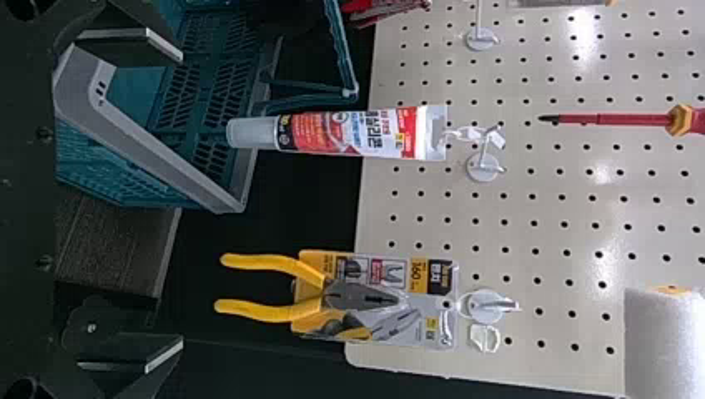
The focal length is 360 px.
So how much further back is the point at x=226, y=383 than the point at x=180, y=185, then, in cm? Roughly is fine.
14
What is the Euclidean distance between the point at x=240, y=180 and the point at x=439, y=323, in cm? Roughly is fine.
25
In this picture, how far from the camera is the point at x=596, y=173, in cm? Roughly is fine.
38
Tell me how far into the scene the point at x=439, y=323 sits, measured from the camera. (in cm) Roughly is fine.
29
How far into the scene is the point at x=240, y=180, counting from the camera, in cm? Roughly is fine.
39
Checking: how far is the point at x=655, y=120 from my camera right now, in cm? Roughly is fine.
30
